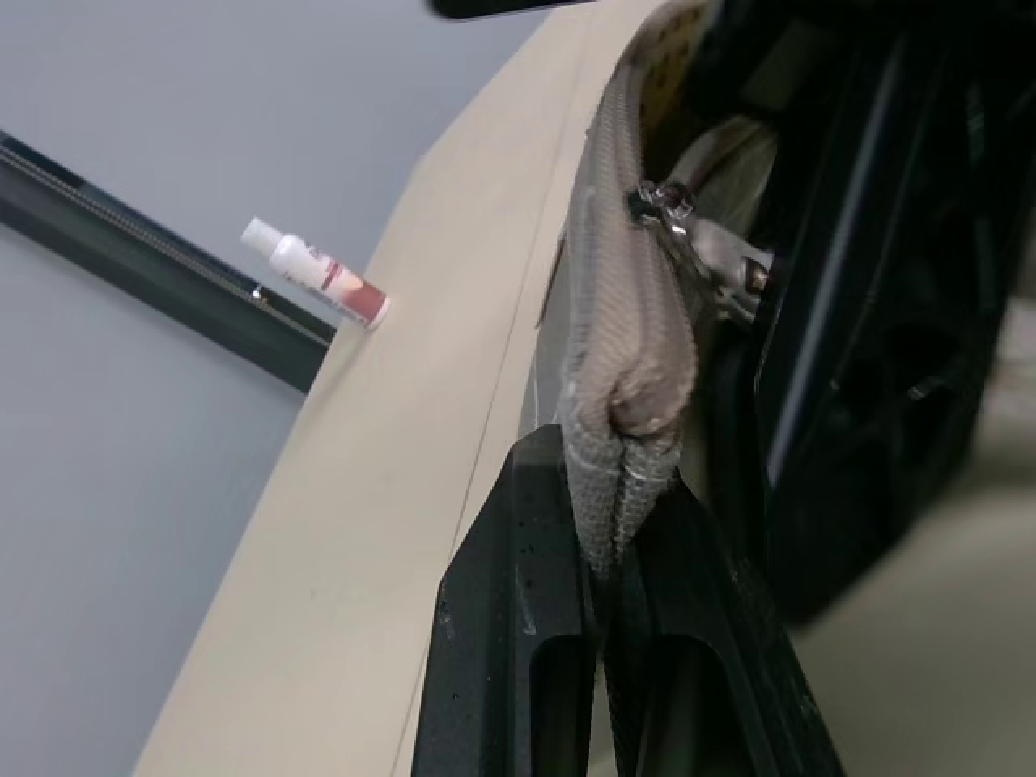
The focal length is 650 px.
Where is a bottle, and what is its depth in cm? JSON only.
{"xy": [300, 263], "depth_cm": 57.6}
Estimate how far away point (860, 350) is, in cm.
7.8
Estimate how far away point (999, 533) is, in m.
0.106
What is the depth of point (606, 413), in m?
0.060
